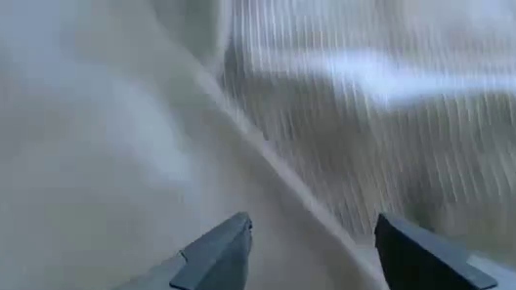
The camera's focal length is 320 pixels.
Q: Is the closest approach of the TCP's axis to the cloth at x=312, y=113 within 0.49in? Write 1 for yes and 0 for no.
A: 0
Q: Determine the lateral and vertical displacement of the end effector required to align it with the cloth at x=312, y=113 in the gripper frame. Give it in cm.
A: left: 0.1cm; up: 2.9cm
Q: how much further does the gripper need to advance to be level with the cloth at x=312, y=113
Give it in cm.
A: 6.7cm
